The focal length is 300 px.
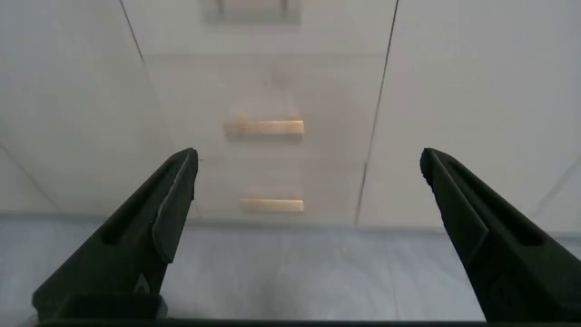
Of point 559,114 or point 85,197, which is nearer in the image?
point 559,114

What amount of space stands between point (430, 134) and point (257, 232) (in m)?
0.501

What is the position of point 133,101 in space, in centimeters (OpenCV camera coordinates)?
(-26.7, -10.7, 51.2)

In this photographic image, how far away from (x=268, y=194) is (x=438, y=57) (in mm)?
405

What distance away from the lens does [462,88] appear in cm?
45.3

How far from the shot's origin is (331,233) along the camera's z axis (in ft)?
2.605

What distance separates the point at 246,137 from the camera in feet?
1.781

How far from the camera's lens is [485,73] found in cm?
43.5

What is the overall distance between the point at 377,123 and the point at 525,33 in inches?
8.96

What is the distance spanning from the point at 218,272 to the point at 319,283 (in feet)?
0.814

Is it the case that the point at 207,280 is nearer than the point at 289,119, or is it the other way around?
the point at 289,119

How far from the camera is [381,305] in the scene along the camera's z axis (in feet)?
2.172

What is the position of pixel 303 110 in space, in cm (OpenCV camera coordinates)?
(2.5, -8.8, 49.5)

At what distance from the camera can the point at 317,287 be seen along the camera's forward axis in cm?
69.8

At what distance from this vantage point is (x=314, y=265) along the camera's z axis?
2.410 ft

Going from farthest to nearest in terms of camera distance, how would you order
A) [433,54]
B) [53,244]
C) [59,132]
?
[53,244] → [59,132] → [433,54]

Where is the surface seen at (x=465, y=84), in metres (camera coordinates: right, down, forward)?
(0.268, -0.120, 0.447)

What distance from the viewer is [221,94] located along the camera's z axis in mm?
488

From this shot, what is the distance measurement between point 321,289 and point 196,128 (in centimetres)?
46.1

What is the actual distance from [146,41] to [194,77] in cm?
8.3

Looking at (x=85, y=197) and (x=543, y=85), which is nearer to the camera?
(x=543, y=85)

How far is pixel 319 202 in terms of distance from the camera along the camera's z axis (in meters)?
0.645

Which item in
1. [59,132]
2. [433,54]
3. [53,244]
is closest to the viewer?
[433,54]
